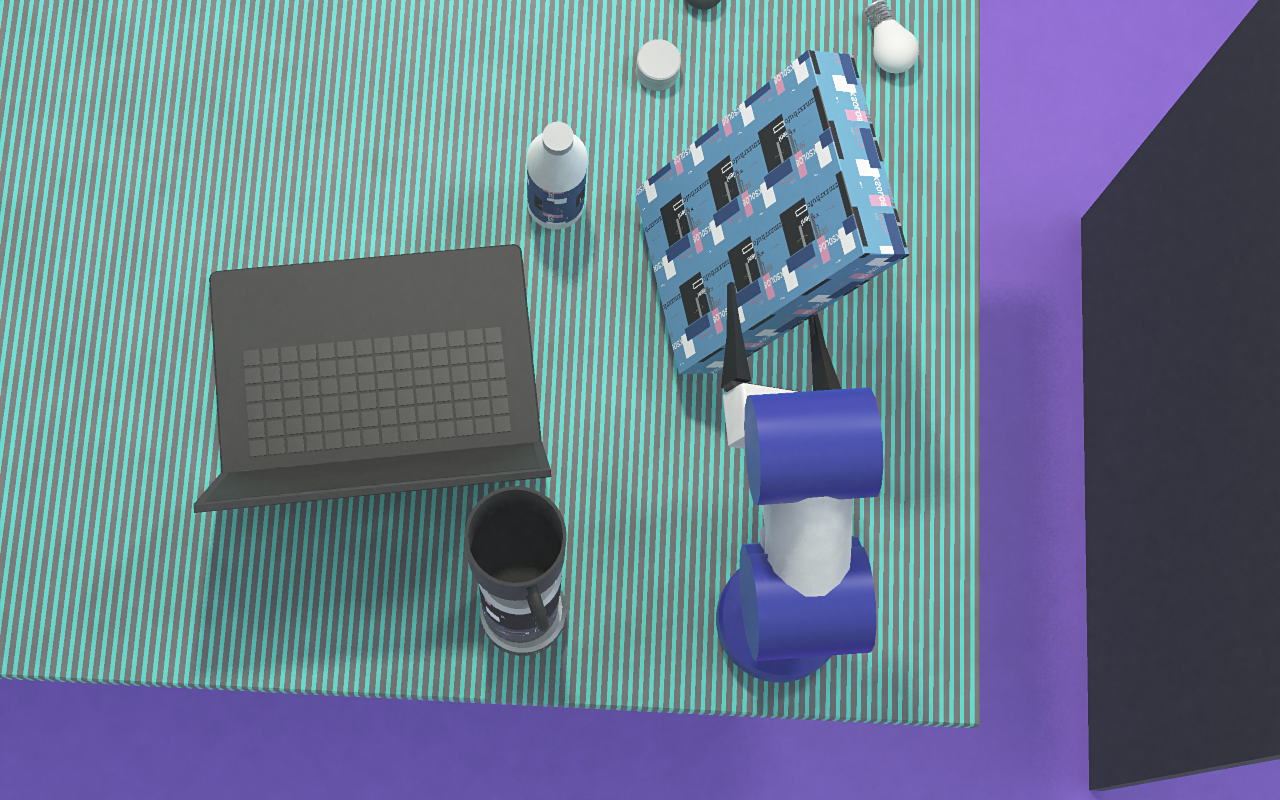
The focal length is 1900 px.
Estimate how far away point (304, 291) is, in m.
1.959
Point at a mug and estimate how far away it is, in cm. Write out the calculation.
Pixel: (516, 546)
Endpoints: (502, 598), (527, 487)
Span in the image = sqrt((527 - 502)^2 + (598 - 487)^2) = 114 px
Physical span: about 9.5 cm
Depth = focal length * physical span / span in the image = 1900 * 9.5 / 114 = 158.3 cm
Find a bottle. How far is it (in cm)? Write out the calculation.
Pixel: (556, 177)
Endpoints: (527, 176), (585, 176)
Span in the image = 585 - 527 = 58 px
Physical span: about 5.7 cm
Depth = focal length * physical span / span in the image = 1900 * 5.7 / 58 = 186.7 cm
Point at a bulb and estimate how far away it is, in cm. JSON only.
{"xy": [891, 40], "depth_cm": 202.9}
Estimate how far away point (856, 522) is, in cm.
194.3
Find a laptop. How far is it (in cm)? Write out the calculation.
Pixel: (373, 377)
Endpoints: (216, 390), (532, 359)
Span in the image = sqrt((532 - 216)^2 + (390 - 359)^2) = 318 px
Physical span: about 32.2 cm
Depth = focal length * physical span / span in the image = 1900 * 32.2 / 318 = 192.4 cm
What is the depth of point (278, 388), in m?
1.931
